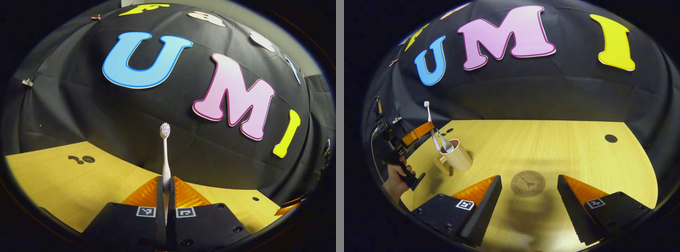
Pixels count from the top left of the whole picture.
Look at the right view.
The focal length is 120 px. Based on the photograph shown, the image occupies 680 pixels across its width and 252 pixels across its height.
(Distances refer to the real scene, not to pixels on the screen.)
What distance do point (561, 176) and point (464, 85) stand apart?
0.549 meters

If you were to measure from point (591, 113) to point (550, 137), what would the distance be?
0.740 ft

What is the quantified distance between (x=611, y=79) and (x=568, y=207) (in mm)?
461

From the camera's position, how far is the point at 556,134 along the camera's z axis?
16.16 inches

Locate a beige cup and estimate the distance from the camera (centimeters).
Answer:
[459, 160], 30.7 centimeters

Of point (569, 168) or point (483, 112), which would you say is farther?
point (483, 112)

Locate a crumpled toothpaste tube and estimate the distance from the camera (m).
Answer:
(446, 145), 0.304 m

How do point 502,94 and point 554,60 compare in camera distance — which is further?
point 502,94

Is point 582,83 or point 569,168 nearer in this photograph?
point 569,168

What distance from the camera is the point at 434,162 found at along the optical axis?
263 millimetres

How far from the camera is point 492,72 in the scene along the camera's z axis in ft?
1.307

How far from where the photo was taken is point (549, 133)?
426 millimetres

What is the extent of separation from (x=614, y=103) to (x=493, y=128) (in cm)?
57.0

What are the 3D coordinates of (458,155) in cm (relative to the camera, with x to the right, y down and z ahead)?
(-16.6, 9.7, 30.4)

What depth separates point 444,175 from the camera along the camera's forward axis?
31.2 cm

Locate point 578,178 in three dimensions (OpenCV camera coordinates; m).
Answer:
(0.162, 0.150, 0.216)

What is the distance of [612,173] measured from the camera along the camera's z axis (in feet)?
0.592

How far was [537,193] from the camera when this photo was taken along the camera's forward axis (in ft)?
0.708

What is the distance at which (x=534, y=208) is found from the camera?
178mm

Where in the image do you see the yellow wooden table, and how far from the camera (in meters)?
[555,147], 0.346 meters

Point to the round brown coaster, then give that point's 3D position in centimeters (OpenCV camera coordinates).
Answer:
[527, 183], at (3.6, 16.4, 24.9)

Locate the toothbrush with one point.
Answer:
(429, 117)
